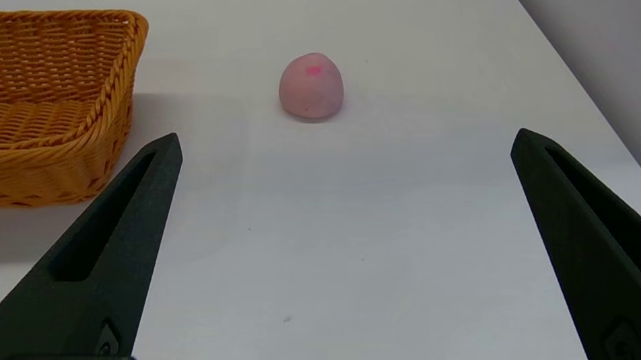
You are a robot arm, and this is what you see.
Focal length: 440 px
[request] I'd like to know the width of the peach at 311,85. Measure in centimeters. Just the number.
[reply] 5.8
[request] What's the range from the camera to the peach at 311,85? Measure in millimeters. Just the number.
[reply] 374
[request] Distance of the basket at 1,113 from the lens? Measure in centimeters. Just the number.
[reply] 39.7
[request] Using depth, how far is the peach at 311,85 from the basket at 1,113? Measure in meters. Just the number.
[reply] 0.286
